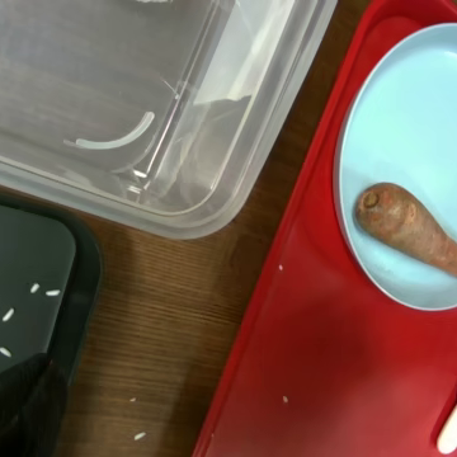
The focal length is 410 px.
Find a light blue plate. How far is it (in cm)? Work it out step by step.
Pixel: (443, 137)
Opposite edges: (440, 26), (440, 309)
Apparent size = 309 - 26 = 283 px
Actual size ~ 18.7 cm
Depth = focal length * actual size / apparent size = 410 * 18.7 / 283 = 27.1 cm
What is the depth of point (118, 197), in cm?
19.4
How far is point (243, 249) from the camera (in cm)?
24.0
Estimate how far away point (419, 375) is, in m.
0.31
